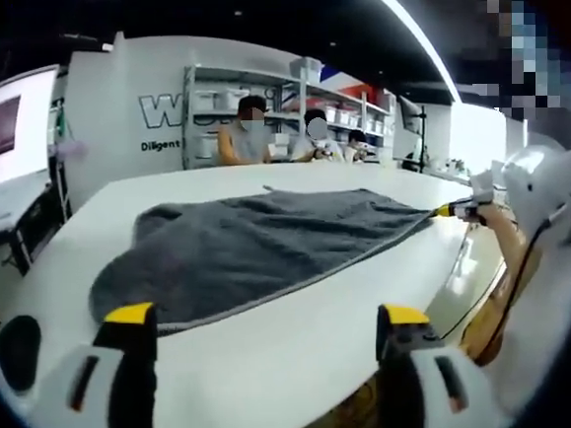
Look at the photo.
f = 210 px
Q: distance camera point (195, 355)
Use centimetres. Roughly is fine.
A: 13
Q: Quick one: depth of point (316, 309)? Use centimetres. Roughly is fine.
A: 20
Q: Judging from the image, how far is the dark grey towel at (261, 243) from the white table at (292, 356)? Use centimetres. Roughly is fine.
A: 18
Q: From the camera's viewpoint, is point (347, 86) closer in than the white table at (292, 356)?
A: no
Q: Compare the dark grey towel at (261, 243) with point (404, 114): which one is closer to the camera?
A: dark grey towel at (261, 243)
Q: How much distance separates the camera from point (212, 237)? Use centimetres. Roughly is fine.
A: 31
